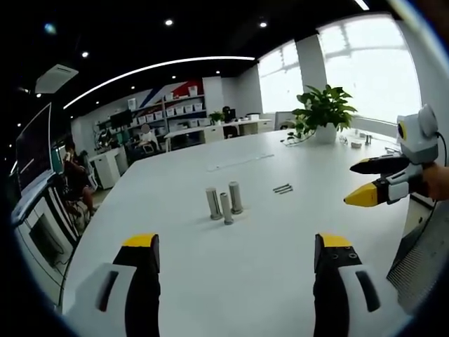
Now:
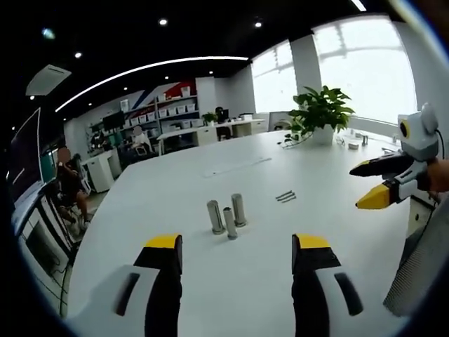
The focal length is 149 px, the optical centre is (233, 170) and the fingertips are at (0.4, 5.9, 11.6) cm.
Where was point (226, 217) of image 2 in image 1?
[222, 204]
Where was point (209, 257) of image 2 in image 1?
[205, 240]
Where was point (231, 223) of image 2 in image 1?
[227, 210]
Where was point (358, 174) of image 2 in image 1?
[358, 171]
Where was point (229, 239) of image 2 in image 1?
[225, 224]
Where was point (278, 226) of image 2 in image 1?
[273, 214]
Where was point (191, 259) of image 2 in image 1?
[187, 242]
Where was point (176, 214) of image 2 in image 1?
[178, 204]
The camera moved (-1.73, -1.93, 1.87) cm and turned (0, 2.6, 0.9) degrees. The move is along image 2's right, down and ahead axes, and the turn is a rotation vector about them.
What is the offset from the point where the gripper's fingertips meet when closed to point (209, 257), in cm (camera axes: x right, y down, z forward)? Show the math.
Same point in image 1: (205, 240)
Lens distortion: too large to triangulate
Estimated depth ≈ 21.3 cm
Right of the camera ≈ -3.9 cm
Down from the camera ≈ 14.2 cm
Offset = (right, down, depth) − fingertips = (-3.9, 14.2, 21.3) − (0.4, 5.9, 11.6) = (-4.3, 8.3, 9.7) cm
Between the fingers? no
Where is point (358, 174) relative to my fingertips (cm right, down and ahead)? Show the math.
Same point in image 1: (358, 171)
Lens distortion: too large to triangulate
Estimated depth ≈ 20.5 cm
Right of the camera ≈ 23.6 cm
Down from the camera ≈ 0.7 cm
Offset = (right, down, depth) − fingertips = (23.6, 0.7, 20.5) − (0.4, 5.9, 11.6) = (23.2, -5.2, 8.9) cm
Between the fingers? no
